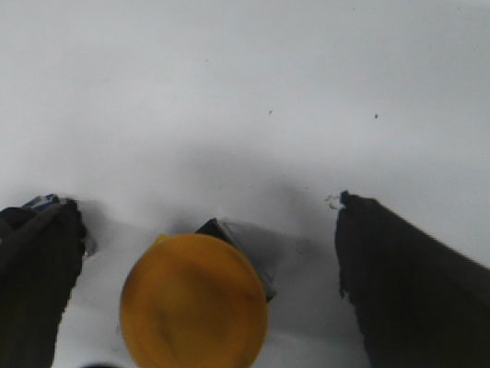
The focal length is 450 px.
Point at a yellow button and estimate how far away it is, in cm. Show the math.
Pixel: (193, 303)
Edge pixels: (121, 301), (265, 301)
Apparent size = 265 - 121 = 144 px
True size ≈ 3.6 cm
Distance = focal length * true size / apparent size = 450 * 3.6 / 144 = 11.2 cm
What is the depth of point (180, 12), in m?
0.213
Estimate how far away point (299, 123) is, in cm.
19.4
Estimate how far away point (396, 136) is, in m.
0.189
